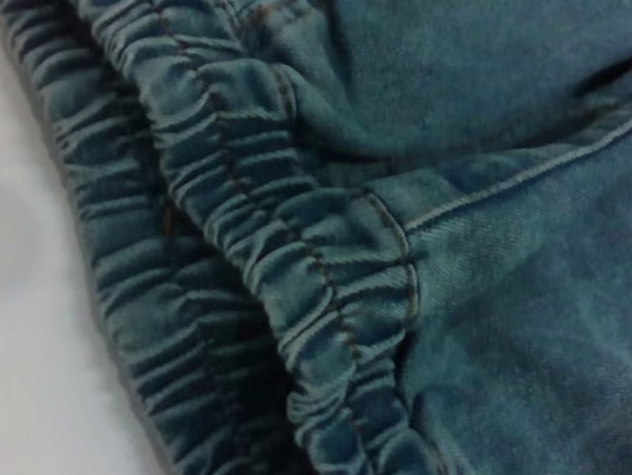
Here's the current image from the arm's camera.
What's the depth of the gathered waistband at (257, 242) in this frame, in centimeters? 20.1
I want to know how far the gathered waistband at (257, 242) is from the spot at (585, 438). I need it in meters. 0.120
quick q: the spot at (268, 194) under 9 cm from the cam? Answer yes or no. no
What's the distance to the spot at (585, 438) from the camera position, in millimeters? 250
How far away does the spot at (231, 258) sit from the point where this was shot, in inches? 7.9
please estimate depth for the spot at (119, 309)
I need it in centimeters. 19.3
